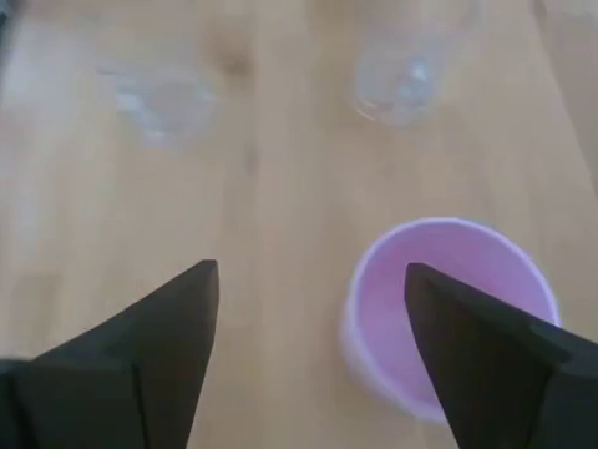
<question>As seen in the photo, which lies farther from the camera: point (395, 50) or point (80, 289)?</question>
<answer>point (395, 50)</answer>
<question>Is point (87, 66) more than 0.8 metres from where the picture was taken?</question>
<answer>no</answer>
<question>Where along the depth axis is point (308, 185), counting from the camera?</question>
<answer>roughly 0.292 metres</answer>
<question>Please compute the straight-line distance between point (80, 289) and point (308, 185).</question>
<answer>roughly 0.174 metres</answer>
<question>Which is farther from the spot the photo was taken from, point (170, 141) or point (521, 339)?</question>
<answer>point (170, 141)</answer>
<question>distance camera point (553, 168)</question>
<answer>roughly 0.295 metres</answer>
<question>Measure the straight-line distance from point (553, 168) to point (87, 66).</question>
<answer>roughly 0.380 metres</answer>
